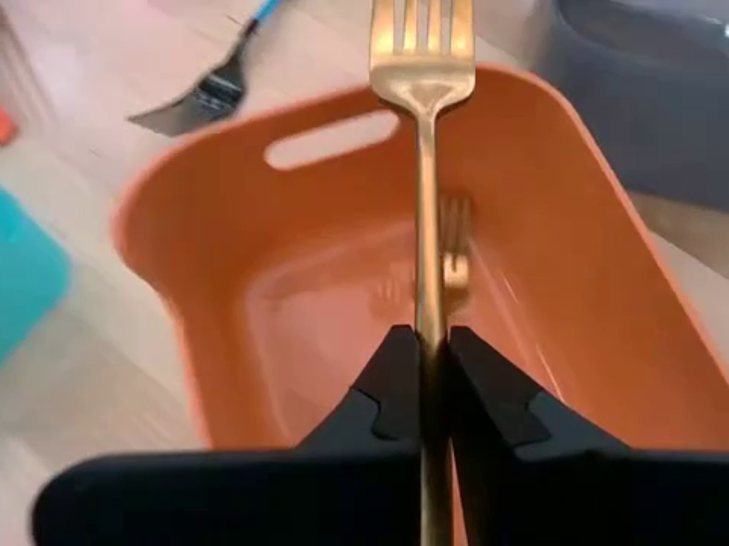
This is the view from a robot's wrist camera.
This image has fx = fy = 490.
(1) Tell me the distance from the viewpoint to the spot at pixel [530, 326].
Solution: 20.3 centimetres
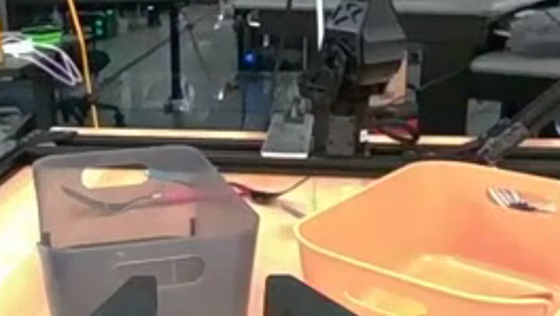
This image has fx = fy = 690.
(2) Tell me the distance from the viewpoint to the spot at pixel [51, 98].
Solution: 229.8 centimetres
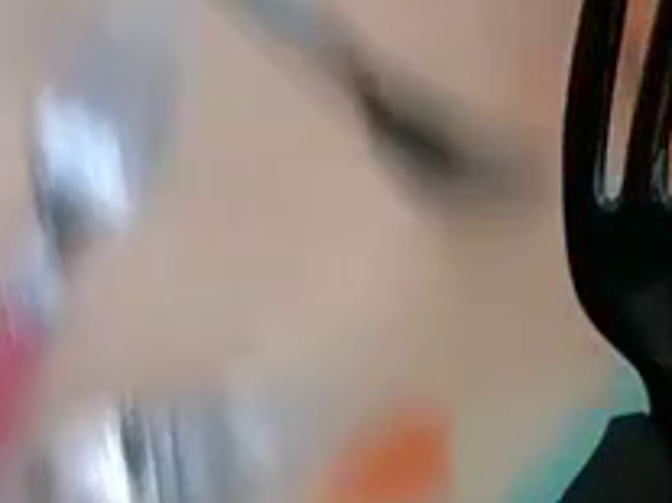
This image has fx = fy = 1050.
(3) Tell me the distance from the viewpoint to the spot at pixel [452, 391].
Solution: 31.1 centimetres
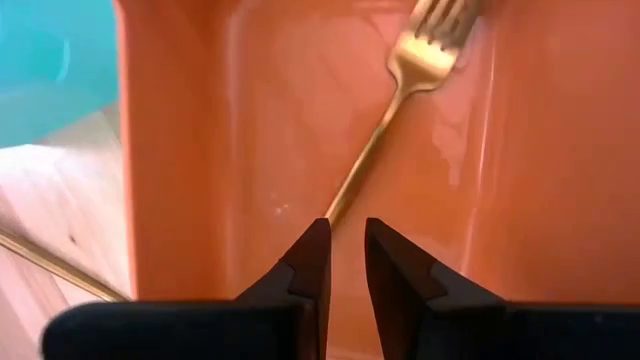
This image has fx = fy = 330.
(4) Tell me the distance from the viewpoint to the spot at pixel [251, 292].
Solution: 6.1 centimetres
